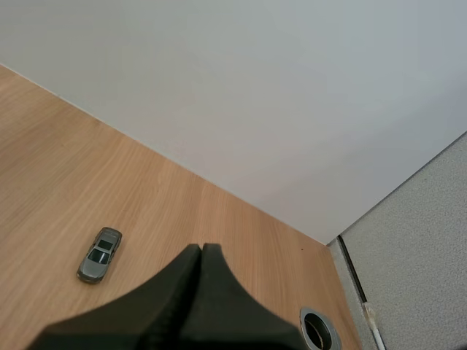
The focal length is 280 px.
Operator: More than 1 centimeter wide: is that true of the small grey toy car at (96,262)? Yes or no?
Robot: yes
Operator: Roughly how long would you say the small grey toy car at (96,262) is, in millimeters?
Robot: Best guess, 63 millimeters.
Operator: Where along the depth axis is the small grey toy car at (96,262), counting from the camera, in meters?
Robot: The small grey toy car at (96,262) sits about 0.293 meters away.
